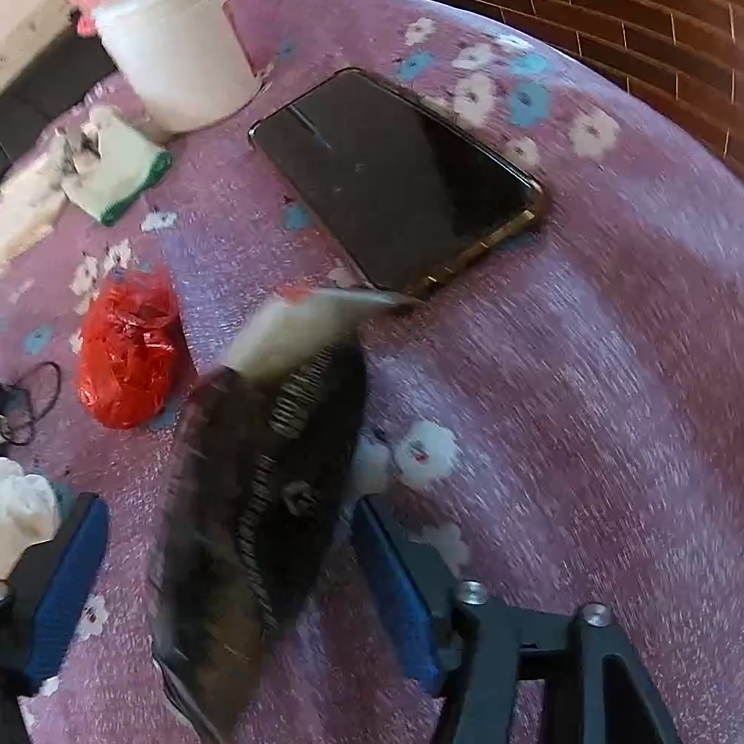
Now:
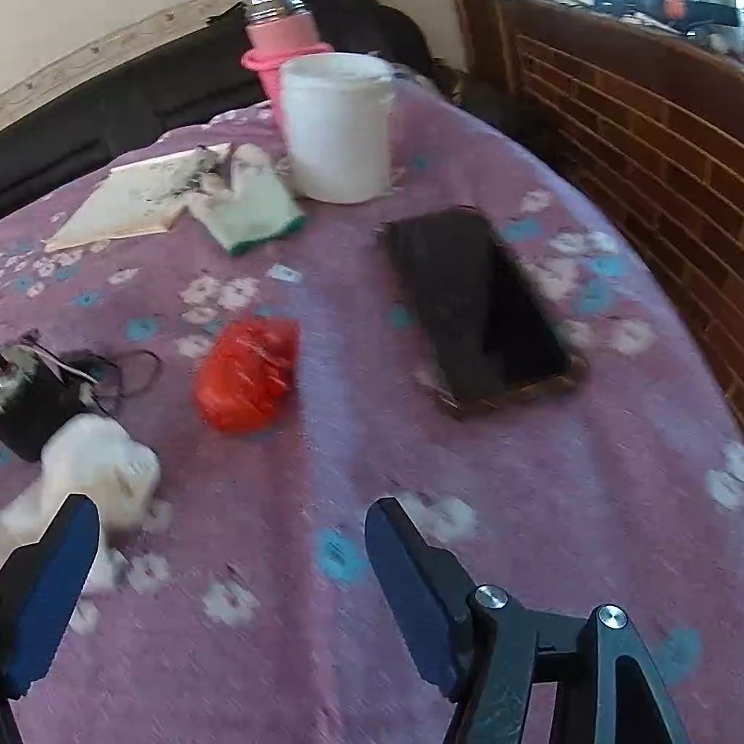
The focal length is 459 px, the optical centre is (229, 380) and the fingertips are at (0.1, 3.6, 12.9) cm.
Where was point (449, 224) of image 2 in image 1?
[327, 93]
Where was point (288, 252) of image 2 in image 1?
[161, 197]
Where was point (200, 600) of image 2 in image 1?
[145, 639]
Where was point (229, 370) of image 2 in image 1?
[99, 355]
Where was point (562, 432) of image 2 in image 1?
[547, 284]
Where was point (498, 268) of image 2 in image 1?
[402, 118]
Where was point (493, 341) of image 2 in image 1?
[421, 202]
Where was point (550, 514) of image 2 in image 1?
[565, 405]
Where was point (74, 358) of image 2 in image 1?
out of view
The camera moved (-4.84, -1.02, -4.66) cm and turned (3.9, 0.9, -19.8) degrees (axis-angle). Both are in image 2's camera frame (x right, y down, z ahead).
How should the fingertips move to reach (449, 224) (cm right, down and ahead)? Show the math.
Same point in image 1: (327, 93)
Lens distortion: too large to triangulate
Depth by eye ≈ 26.4 cm
Right of the camera ≈ 14.5 cm
Down from the camera ≈ -10.2 cm
Offset = (right, down, depth) - fingertips = (14.5, -10.2, 26.4) - (0.1, 3.6, 12.9) = (14.4, -13.8, 13.5) cm
Between the fingers? no
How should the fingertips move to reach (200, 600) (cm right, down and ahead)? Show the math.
Same point in image 1: (145, 639)
Lens distortion: too large to triangulate
Depth by eye ≈ 17.8 cm
Right of the camera ≈ -1.2 cm
Down from the camera ≈ 9.3 cm
Offset = (right, down, depth) - fingertips = (-1.2, 9.3, 17.8) - (0.1, 3.6, 12.9) = (-1.3, 5.7, 4.9) cm
Between the fingers? no
